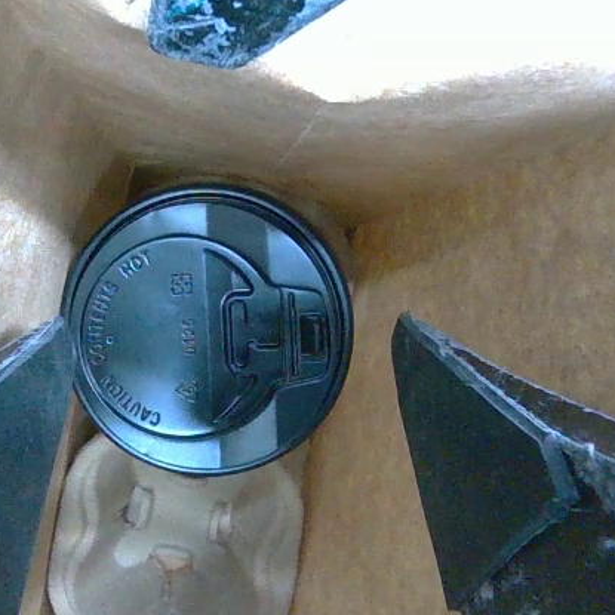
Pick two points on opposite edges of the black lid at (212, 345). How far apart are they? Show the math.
True span ≈ 8.2 cm
Edge pixels: (186, 186), (234, 471)
Apparent span = √((234 − 186)² + (471 − 186)²) = 289 px
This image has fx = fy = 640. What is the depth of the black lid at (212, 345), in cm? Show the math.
Distance from the camera = focal length × true span ÷ apparent span = 640 × 8.2 ÷ 289 = 18.2 cm
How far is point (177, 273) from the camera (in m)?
0.177
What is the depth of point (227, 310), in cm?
17.9
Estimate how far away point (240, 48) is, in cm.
8.6
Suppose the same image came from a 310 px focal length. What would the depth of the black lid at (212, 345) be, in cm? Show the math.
Distance from the camera = focal length × true span ÷ apparent span = 310 × 8.2 ÷ 289 = 8.8 cm
